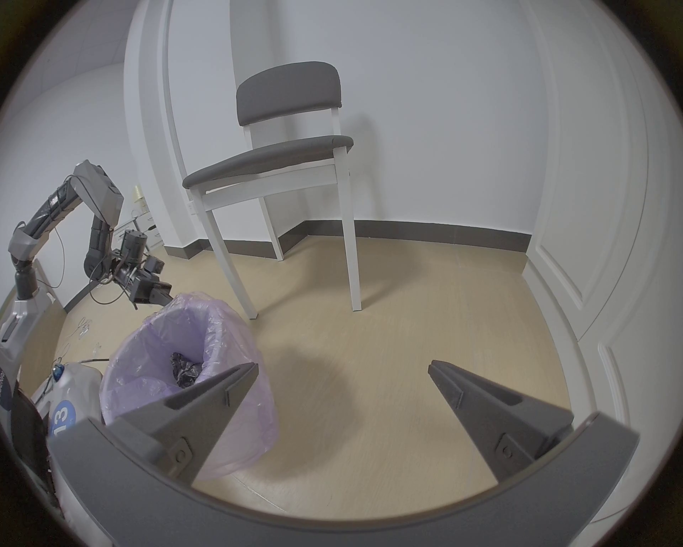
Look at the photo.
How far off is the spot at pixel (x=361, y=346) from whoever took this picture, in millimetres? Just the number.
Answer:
428
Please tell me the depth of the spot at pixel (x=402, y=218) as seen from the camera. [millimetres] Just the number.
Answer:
824
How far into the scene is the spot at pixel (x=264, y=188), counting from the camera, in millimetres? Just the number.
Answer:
341
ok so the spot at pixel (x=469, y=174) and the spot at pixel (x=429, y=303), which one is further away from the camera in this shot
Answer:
spot at pixel (x=469, y=174)
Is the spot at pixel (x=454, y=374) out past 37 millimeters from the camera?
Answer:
yes
